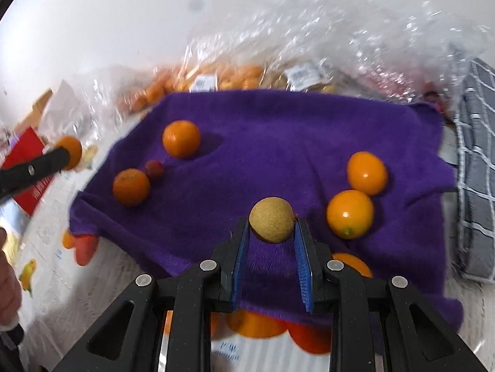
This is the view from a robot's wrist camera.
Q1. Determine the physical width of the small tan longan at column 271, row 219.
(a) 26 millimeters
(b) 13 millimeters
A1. (a)

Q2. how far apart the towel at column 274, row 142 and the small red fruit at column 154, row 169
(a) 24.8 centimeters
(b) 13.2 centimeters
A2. (b)

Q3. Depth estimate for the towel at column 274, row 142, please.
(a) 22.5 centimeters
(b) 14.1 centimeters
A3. (a)

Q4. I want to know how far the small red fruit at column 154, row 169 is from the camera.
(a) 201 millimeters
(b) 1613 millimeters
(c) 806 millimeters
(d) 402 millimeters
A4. (a)

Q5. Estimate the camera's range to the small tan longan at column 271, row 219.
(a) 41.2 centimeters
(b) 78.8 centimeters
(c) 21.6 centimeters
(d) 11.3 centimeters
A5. (d)

